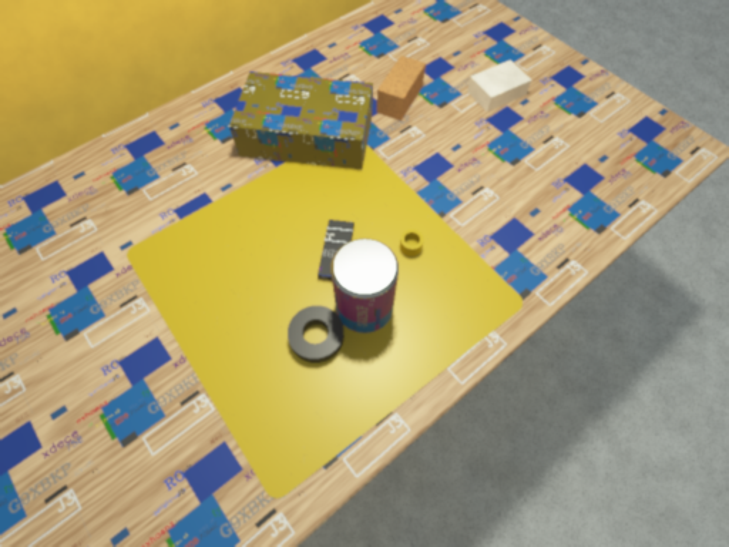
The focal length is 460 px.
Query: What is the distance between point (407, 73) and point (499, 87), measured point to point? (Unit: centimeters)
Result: ~15cm
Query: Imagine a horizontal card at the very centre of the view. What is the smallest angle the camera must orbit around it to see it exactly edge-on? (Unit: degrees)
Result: ~62 deg
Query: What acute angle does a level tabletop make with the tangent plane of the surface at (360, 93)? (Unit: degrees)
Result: ~0 deg
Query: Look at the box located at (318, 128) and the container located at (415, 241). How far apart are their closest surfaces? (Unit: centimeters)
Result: ~14cm
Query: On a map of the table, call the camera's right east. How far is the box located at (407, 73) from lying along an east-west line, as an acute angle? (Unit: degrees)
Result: ~64 deg
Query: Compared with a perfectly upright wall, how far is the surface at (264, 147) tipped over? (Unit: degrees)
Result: ~0 deg
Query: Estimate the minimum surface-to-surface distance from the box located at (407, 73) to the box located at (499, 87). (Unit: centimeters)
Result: ~8cm
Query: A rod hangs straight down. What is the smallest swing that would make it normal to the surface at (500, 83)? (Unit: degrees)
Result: ~1 deg
